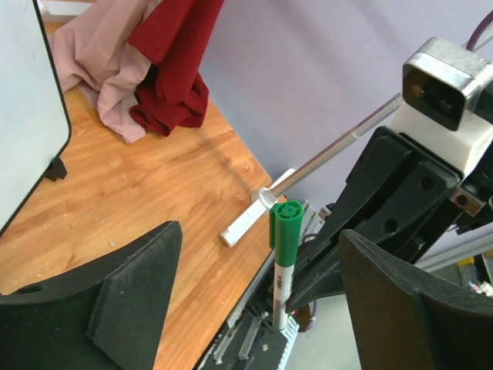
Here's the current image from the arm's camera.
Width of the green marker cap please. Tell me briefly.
It measures about 1.4 centimeters.
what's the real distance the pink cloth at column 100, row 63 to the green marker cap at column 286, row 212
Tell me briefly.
approx 45.9 centimeters
